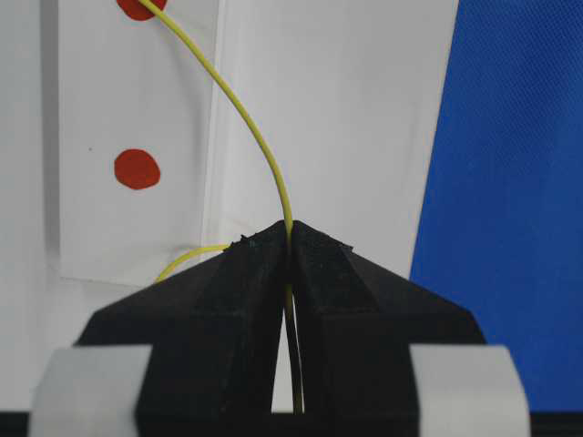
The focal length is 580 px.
Depth-wise, which is further back, the point at (528, 335) or the point at (127, 84)? the point at (528, 335)
At what distance from the camera does the point at (340, 323) appear? Measure in centimeters. approximately 7.5 cm
Which one's further back, the point at (85, 299) or the point at (444, 370)? the point at (85, 299)
Estimate how far from the lens the point at (35, 132) is. Measure in centimeters. approximately 23.5 cm
How far does the point at (425, 19) lie from the point of view of this shot? Measure in centimeters. approximately 22.6 cm
